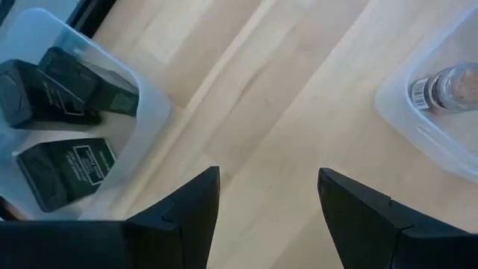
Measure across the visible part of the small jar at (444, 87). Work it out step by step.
Physical span: about 3.6 cm
Endpoints: (444, 69), (444, 110)
Apparent span = 110 - 69 = 41 px
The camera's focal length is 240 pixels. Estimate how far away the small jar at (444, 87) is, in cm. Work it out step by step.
Distance from the camera = focal length * physical span / apparent span = 240 * 3.6 / 41 = 21.1 cm
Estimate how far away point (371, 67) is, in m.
0.255
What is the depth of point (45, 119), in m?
0.218
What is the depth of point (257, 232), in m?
0.275
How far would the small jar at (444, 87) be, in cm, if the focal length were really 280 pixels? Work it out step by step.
Distance from the camera = focal length * physical span / apparent span = 280 * 3.6 / 41 = 24.6 cm
